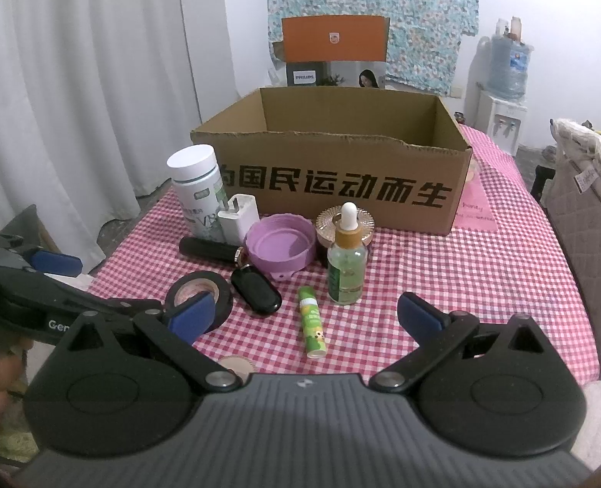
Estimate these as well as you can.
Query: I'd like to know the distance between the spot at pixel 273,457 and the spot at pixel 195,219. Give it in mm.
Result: ~289mm
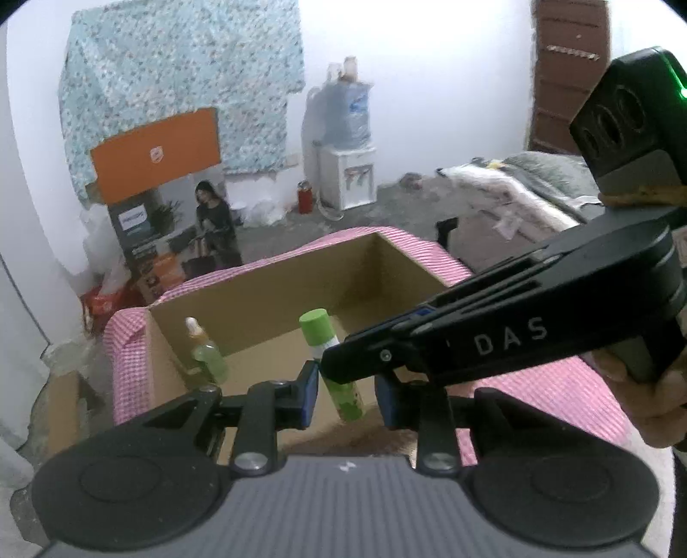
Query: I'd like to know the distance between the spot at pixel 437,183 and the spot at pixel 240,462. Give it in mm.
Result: ~2426mm
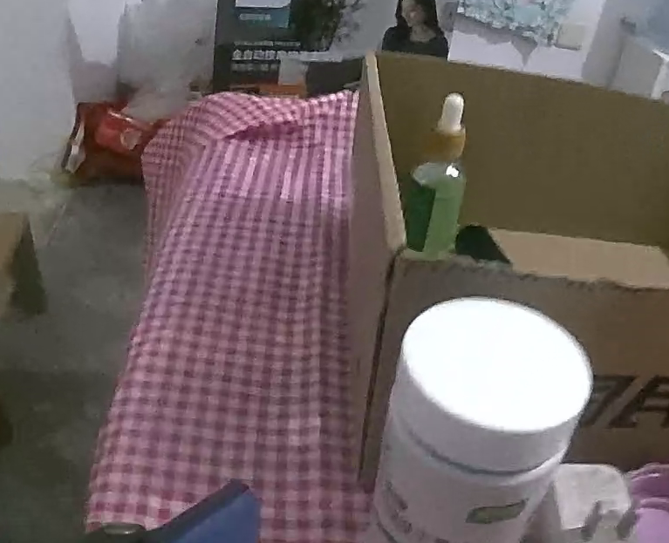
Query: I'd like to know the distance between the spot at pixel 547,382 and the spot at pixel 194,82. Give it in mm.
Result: ~1382mm
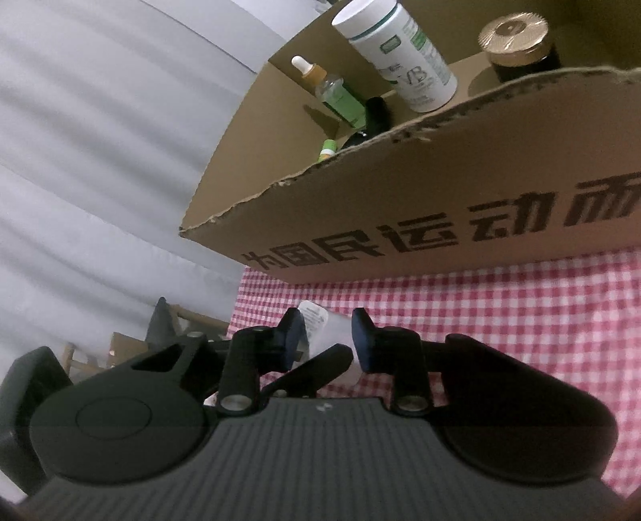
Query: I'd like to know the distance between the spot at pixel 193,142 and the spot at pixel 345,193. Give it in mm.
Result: ~1204mm
